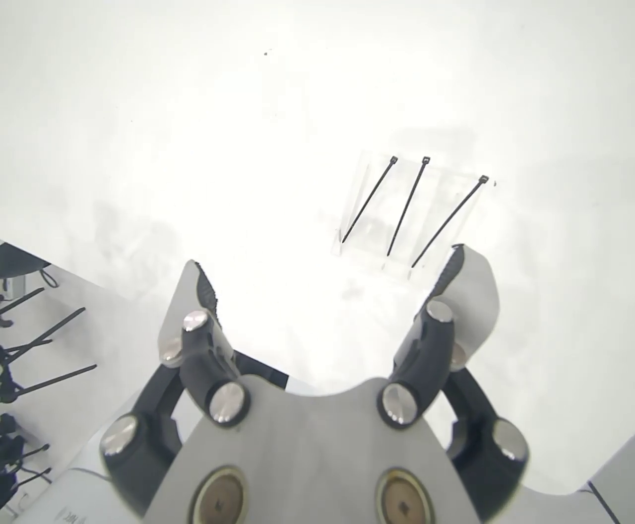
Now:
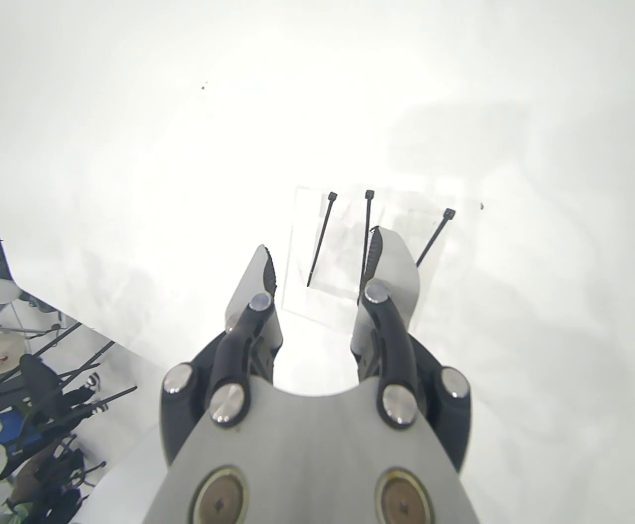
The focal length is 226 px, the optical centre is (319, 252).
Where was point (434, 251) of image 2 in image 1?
[457, 215]
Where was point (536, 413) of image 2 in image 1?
[513, 343]
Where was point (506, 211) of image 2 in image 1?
[515, 186]
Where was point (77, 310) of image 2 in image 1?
[76, 264]
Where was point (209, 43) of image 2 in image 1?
[282, 10]
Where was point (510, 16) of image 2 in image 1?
[540, 39]
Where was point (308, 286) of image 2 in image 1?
[344, 242]
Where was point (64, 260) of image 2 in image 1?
[66, 210]
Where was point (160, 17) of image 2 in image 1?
out of view
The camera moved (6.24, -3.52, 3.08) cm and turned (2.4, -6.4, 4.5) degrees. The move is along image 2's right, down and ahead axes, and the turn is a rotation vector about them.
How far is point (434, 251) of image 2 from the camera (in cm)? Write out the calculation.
Match in image 1: (457, 215)
Lens distortion: small
Without the rotation = (457, 215) rotated by (-2.4, 6.4, -4.5) degrees = (490, 210)
Disparity in x = 490 − 434 = 56 px
Pixels from centre = 490 − 319 = 171 px
Depth = (focal length × move right − pixels from centre × move ahead) / disparity = (226 × 6.24 − 171 × 3.08) / 56 = (1410.24 − 526.68) / 56 = 883.56 / 56 = 15.8 cm
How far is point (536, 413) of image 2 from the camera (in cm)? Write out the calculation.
Match in image 1: (513, 343)
Lens distortion: small
Without the rotation = (513, 343) rotated by (-2.4, 6.4, -4.5) degrees = (574, 347)
Disparity in y = 347 − 413 = -66 px
Pixels from centre = 347 − 252 = 95 px
Depth = (focal length × move down − pixels from centre × move ahead) / disparity = (226 × (-3.52) − 95 × 3.08) / (-66) = (-795.52 − 292.6) / (-66) = -1088.12 / (-66) = 16.5 cm
